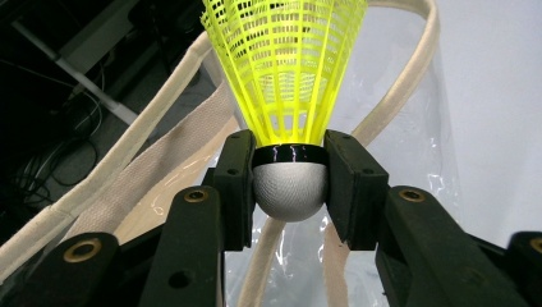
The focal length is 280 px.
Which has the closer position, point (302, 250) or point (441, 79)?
point (302, 250)

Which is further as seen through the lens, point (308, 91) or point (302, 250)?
point (302, 250)

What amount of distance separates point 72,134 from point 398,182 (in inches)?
68.43

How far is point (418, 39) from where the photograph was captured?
1.208ft

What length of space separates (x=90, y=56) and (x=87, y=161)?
528 millimetres

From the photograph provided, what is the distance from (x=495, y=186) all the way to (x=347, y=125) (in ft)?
0.508

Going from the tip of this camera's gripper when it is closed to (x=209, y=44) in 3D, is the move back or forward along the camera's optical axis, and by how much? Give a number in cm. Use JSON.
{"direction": "forward", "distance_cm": 4.1}

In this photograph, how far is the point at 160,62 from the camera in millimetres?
1608

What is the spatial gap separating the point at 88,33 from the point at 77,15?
8.1 centimetres

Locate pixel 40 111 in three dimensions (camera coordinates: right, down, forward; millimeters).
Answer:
(-1122, -203, 1337)

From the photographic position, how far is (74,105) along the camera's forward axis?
5.135 ft

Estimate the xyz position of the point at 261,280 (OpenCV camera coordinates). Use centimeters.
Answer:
(-0.4, 5.5, 12.0)

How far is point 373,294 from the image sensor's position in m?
0.243

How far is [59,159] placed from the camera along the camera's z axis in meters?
1.500

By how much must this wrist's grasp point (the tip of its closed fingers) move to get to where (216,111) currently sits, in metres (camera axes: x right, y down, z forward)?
(-0.046, -0.036, 0.074)

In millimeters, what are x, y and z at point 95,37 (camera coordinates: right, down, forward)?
(-788, -519, 1232)

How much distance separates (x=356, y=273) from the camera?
0.255 m

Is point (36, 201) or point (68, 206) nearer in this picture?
point (68, 206)

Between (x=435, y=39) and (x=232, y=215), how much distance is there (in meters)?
0.114

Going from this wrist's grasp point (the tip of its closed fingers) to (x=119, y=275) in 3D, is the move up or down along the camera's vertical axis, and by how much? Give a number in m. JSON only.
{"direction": "down", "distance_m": 0.019}

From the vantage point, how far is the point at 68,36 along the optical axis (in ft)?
3.989

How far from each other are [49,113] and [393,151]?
163.4 cm

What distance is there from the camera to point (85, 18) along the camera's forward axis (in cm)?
121.1

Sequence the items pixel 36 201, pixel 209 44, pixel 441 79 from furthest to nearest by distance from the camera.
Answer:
1. pixel 36 201
2. pixel 441 79
3. pixel 209 44

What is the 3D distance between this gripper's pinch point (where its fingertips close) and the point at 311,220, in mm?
191

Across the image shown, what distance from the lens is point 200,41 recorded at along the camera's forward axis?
0.151 meters

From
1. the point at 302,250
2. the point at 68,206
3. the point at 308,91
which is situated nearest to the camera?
the point at 308,91
